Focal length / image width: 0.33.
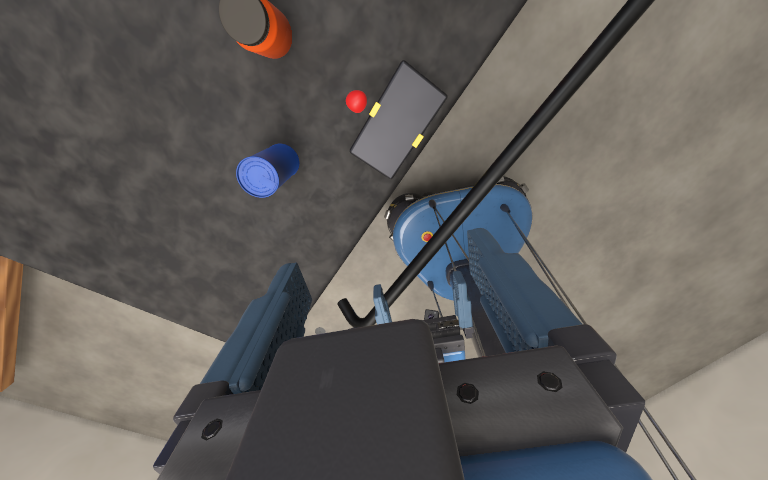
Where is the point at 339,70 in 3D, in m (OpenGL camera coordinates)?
(-0.078, 0.295, -0.478)

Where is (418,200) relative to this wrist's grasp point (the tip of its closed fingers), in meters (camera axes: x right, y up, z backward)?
(0.135, 0.170, -0.916)

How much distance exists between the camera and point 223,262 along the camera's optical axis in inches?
25.78

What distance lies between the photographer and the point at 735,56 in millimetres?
1075

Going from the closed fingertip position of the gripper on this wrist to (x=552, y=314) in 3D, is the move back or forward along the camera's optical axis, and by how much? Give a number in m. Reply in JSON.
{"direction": "back", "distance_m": 0.071}

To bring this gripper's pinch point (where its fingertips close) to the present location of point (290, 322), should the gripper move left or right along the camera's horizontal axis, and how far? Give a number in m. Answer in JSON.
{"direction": "left", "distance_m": 0.046}

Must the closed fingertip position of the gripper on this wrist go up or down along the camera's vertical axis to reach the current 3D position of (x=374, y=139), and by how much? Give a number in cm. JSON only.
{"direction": "up", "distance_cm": 20.2}

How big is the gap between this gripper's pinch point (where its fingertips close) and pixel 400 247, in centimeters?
98.5

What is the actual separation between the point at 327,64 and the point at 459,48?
8.94 inches

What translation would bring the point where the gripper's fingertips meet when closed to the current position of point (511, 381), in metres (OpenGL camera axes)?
(0.028, -0.016, 0.096)

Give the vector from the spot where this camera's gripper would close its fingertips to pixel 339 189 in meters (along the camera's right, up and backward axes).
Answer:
(-0.094, 0.122, -0.419)

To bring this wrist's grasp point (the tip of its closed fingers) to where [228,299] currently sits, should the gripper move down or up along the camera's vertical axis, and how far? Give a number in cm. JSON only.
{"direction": "down", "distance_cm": 13.8}

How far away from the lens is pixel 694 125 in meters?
1.191

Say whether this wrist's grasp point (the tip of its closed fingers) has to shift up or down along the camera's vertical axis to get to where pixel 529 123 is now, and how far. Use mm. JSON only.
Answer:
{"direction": "up", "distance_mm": 173}

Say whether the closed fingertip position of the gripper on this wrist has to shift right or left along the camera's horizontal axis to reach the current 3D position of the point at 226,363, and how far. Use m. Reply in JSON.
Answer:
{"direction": "left", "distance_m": 0.056}

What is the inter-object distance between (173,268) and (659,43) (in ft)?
5.935

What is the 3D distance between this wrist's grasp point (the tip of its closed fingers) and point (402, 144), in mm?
407

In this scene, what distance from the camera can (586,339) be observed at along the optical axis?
7.6 centimetres

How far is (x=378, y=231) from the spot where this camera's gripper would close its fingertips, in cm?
124.6

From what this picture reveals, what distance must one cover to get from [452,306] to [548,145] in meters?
0.976
